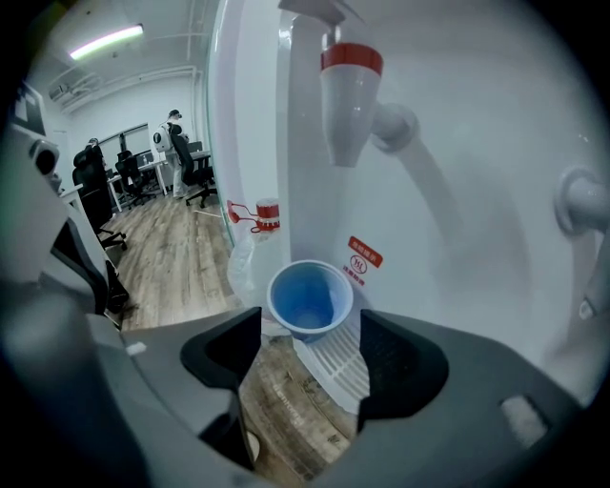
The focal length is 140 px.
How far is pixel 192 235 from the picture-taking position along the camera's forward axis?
3.615 ft

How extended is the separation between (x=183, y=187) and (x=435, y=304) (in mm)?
3458

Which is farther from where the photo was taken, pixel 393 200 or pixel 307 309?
pixel 307 309

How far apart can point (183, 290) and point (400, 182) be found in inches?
40.20

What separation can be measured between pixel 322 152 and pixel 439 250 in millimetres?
107

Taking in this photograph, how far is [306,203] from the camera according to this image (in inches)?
5.19

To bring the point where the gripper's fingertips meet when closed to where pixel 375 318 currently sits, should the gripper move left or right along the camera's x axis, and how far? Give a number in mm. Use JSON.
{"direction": "right", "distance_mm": 42}

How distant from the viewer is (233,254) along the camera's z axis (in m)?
0.349

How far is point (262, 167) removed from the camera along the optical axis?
510 mm

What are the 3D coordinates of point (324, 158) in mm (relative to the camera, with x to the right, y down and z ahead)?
(13, -67, 107)

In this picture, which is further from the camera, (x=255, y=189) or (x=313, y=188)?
(x=255, y=189)

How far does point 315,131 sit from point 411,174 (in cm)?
7.5

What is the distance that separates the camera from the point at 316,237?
0.505 feet

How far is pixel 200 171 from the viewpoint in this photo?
157.7cm

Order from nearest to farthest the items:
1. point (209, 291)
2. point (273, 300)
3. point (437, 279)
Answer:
1. point (437, 279)
2. point (273, 300)
3. point (209, 291)

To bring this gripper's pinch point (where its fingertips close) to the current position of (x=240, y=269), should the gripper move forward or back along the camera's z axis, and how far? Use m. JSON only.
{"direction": "forward", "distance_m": 0.198}

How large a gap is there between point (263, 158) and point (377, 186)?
0.539 m

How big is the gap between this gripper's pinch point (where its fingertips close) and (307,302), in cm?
1.4

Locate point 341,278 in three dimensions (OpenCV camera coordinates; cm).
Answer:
(2.6, 2.9, 10.9)

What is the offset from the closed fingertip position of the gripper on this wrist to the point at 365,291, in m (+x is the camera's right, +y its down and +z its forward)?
(0.061, -0.006, 0.019)

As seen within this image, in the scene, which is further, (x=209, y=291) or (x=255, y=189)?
(x=209, y=291)

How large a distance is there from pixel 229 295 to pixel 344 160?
817 millimetres

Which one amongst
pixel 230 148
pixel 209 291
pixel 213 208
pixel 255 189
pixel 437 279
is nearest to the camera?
pixel 437 279

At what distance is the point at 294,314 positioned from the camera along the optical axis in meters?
0.118

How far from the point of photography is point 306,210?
0.136 meters

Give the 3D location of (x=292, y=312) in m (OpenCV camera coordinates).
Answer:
(-0.014, 0.062, 0.118)

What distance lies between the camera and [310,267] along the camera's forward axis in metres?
0.113
